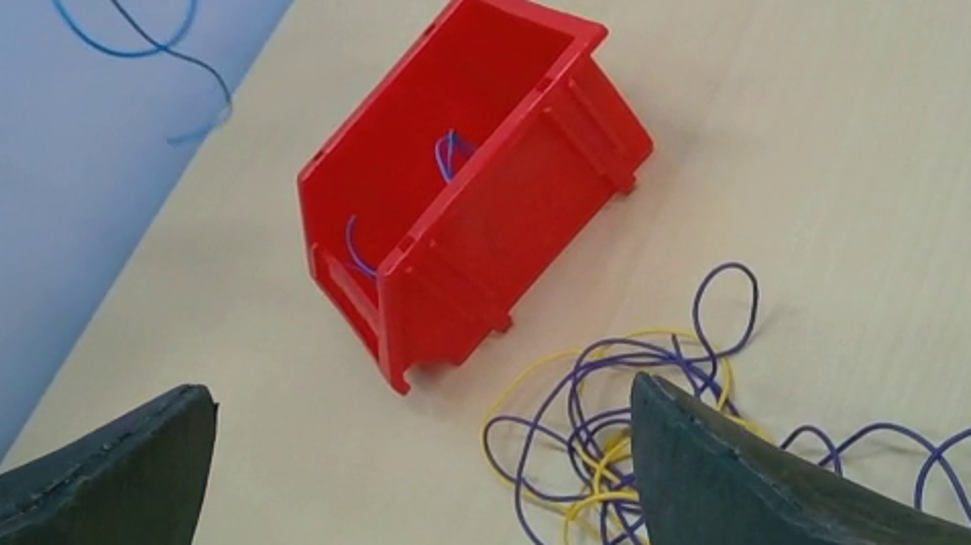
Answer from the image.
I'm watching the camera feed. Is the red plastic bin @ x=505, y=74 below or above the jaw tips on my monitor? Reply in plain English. The red plastic bin @ x=505, y=74 appears above the jaw tips in the frame.
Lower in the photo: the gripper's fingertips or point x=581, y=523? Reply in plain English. Point x=581, y=523 is lower in the photo.
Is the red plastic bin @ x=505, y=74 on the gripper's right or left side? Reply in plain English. To line up with the red plastic bin @ x=505, y=74, the gripper must shift right.
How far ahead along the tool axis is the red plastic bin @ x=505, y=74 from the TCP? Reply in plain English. The fingertips would draw even with the red plastic bin @ x=505, y=74 after a forward move of 29.9 cm.
